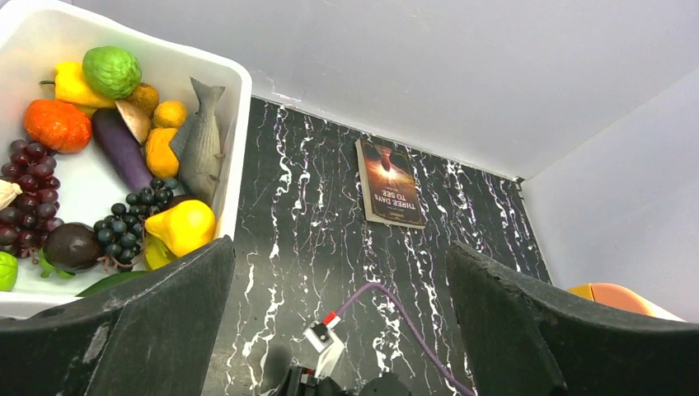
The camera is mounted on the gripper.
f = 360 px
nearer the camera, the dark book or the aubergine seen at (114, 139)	aubergine
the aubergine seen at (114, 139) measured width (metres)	0.047
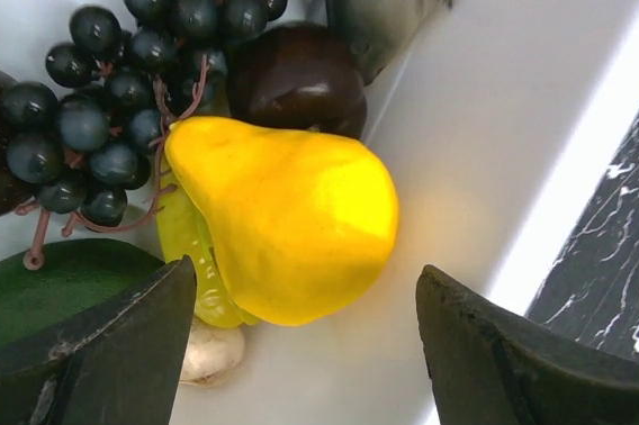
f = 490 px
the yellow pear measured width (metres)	0.062
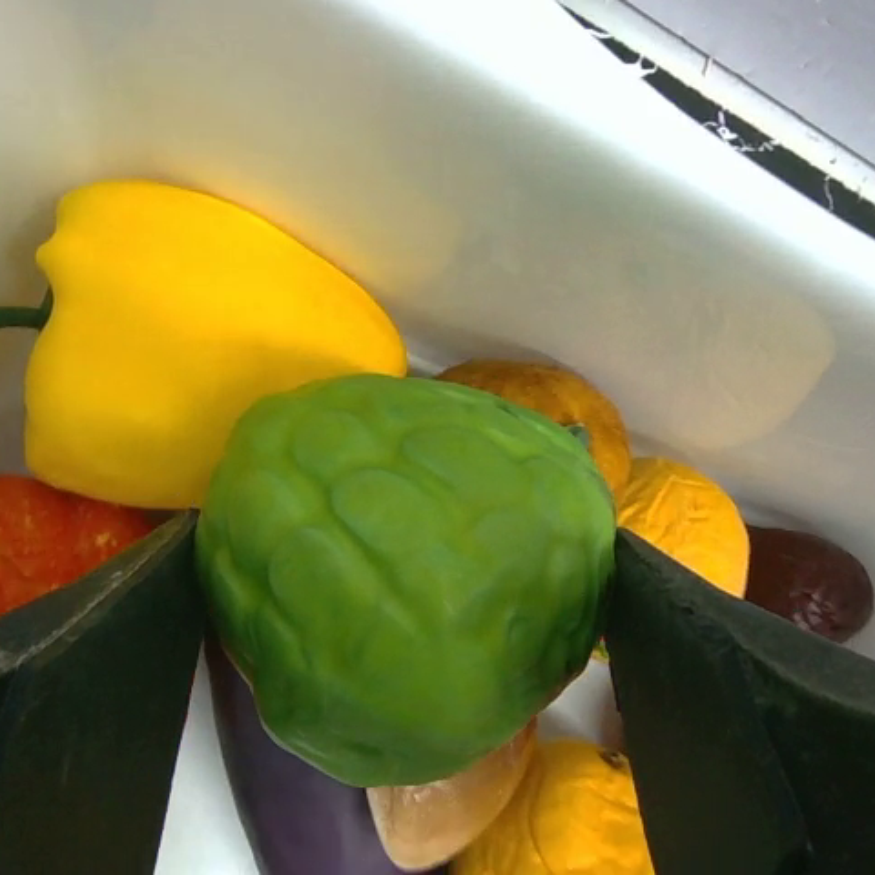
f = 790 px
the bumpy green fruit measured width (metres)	0.064
